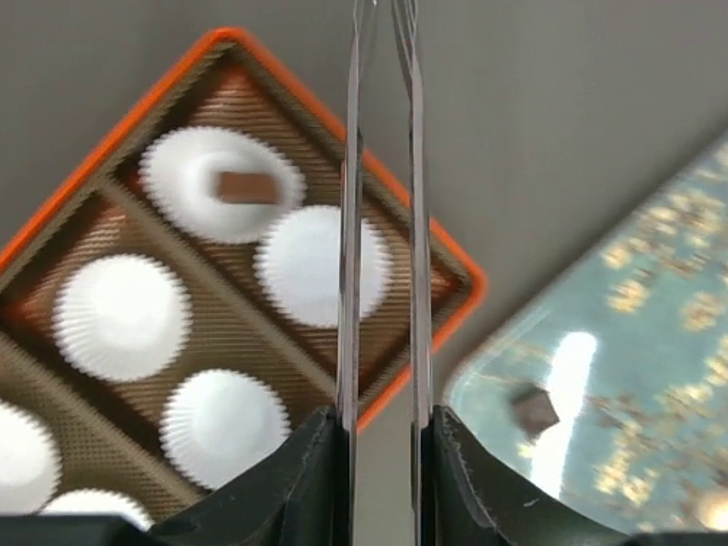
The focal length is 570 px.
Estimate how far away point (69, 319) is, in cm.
32.4
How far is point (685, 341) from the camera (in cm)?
39.4
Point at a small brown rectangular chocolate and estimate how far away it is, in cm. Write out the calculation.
Pixel: (249, 185)
Edges: (216, 188), (280, 188)
Span in pixels = 280 - 216 = 64 px
True span ≈ 3.7 cm
Depth = focal length * true span / span in pixels = 570 * 3.7 / 64 = 33.0 cm
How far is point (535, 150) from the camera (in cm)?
36.9
